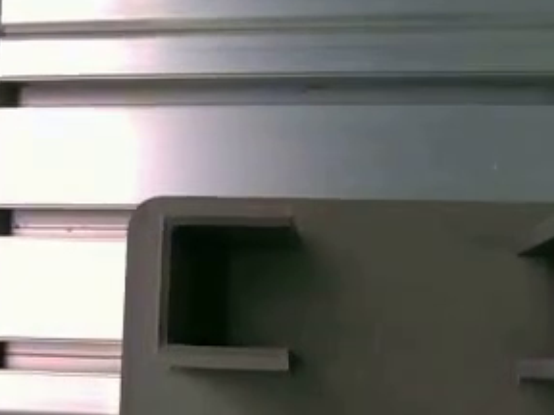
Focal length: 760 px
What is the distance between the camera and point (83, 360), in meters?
The depth is 0.217 m.
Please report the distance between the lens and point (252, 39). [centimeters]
I'd say 23.0 cm.
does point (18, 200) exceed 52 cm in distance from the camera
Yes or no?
No
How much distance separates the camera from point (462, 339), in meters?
Estimated at 0.207 m.
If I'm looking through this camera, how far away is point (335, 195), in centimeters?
21.9 cm from the camera.
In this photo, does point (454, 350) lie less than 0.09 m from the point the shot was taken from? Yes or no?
No
